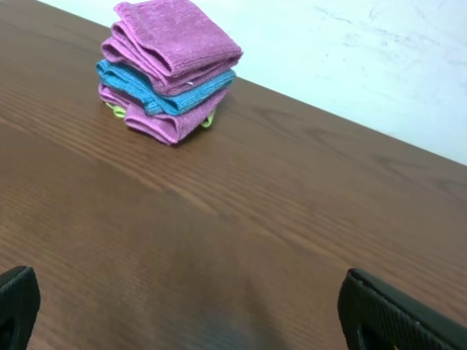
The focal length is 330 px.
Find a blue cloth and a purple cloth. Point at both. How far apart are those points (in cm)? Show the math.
Blue cloth: at (119, 76), depth ≈ 36.4 cm
Purple cloth: at (169, 41), depth ≈ 35.0 cm
Difference across the image ≈ 6.5 cm
Depth difference = 36.4 - 35.0 = 1.4 cm
Straight-line distance = sqrt(difference across the image^2 + depth difference^2) = sqrt(6.5^2 + 1.4^2) = 6.6 cm
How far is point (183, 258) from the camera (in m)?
0.28
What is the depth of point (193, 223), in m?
0.32
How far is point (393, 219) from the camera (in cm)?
39.6
